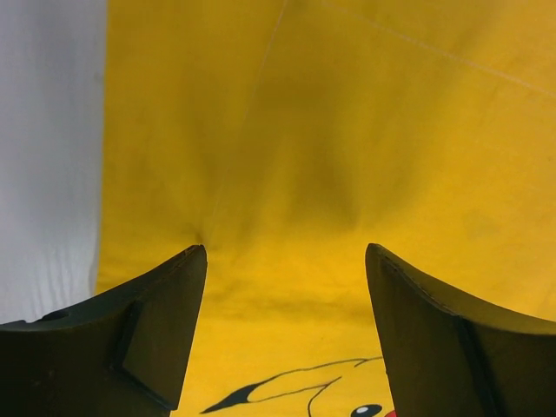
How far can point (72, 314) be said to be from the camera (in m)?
0.075

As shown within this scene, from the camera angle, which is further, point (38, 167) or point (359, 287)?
point (359, 287)

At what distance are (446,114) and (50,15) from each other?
12.6cm

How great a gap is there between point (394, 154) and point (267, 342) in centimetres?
13.3

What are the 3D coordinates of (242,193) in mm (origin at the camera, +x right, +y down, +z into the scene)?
(-15, -6, 130)

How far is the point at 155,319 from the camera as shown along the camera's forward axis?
94mm

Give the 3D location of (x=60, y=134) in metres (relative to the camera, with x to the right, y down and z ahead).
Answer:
(-0.072, -0.024, 0.109)

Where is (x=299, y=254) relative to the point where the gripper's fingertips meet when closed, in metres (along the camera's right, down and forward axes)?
(0.007, 0.001, 0.006)

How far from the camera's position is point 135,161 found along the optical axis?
0.380 ft

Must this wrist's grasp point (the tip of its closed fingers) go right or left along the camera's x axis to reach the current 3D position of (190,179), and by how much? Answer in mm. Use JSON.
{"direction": "left", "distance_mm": 34}

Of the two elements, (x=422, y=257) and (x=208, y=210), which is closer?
(x=208, y=210)

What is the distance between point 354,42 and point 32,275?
16.2 cm

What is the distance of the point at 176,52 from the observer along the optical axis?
0.095 meters

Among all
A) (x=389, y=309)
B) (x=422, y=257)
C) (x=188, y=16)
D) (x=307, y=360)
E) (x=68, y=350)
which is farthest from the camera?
(x=307, y=360)

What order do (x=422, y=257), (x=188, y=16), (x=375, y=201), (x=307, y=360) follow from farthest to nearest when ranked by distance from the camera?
(x=307, y=360)
(x=422, y=257)
(x=375, y=201)
(x=188, y=16)

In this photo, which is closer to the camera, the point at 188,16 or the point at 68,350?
the point at 68,350

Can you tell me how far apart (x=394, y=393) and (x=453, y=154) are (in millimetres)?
89

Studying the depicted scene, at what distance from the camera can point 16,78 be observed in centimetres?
9.9

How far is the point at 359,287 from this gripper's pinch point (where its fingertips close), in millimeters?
54

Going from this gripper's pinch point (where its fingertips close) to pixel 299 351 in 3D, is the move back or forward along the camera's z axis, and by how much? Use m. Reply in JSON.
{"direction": "forward", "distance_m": 0.062}

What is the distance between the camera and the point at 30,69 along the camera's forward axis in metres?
0.097

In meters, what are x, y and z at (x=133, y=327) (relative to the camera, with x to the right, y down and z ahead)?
(-0.035, 0.028, 0.080)

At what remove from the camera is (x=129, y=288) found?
3.75 inches

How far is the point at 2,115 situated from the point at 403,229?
15.7 centimetres

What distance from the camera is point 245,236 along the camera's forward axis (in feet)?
0.472

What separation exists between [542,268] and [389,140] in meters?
0.139

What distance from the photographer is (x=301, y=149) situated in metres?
0.121
